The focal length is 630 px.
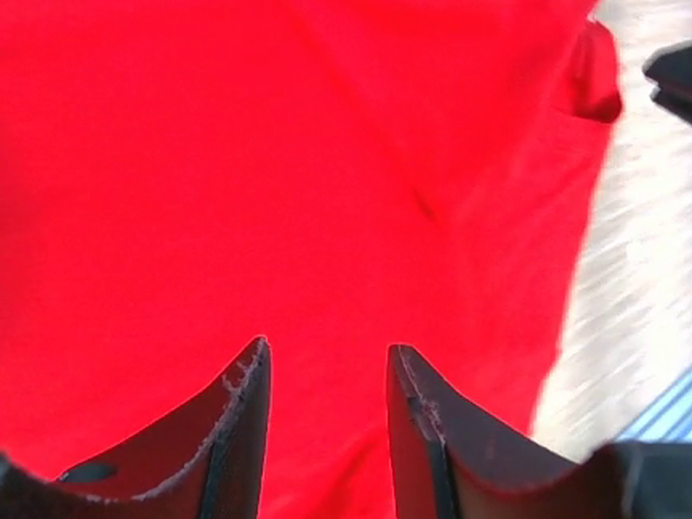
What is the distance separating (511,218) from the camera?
0.37m

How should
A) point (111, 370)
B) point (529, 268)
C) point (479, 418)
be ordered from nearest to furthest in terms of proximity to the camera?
point (479, 418) → point (111, 370) → point (529, 268)

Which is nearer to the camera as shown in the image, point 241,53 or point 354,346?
point 241,53

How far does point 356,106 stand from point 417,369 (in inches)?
7.09

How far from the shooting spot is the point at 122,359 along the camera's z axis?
0.751 ft

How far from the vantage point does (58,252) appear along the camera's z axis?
0.21 m

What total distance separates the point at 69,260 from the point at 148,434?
14.0cm

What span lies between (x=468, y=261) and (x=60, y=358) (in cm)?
21.4

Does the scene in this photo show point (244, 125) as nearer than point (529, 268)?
Yes

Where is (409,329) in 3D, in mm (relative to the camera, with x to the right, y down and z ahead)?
(33, 36, 324)

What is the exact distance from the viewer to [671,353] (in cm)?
55.7

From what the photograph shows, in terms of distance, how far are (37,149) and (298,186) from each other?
0.10m

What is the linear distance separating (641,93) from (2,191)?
41.9cm

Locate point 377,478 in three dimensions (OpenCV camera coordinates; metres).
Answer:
(0.016, 0.111, 0.316)

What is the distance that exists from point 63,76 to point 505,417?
31.4 cm

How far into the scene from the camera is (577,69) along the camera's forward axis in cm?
37.1

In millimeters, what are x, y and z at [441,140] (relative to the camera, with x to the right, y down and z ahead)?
(48, -60, 319)

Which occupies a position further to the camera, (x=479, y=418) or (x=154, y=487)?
(x=479, y=418)

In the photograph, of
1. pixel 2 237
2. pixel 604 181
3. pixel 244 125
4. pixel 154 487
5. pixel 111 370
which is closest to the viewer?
pixel 154 487

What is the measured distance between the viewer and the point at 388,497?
12.50 inches

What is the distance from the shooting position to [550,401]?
432 millimetres

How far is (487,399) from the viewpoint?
378 millimetres

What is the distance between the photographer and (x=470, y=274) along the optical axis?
0.35m
